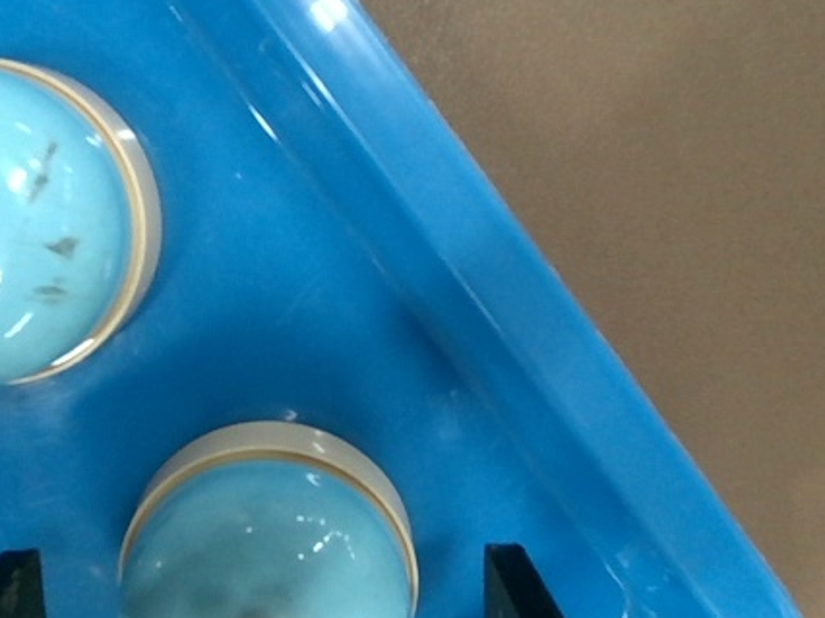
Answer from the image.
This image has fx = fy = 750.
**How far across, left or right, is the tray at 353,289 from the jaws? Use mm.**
20 millimeters right

